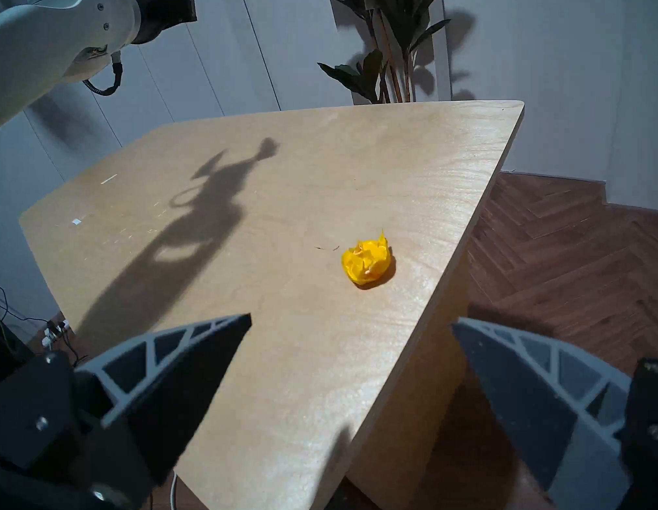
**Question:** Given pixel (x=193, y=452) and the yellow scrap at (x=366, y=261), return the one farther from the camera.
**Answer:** The yellow scrap at (x=366, y=261).

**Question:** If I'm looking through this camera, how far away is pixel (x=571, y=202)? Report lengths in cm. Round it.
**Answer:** 128 centimetres.

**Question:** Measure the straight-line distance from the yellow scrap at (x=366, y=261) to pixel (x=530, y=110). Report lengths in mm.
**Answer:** 1607 millimetres.

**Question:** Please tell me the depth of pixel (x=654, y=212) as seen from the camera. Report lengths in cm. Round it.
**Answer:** 107 centimetres.

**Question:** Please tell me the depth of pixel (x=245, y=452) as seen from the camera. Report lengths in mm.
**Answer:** 175 millimetres.

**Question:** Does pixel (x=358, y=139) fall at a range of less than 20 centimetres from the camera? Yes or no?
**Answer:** No.

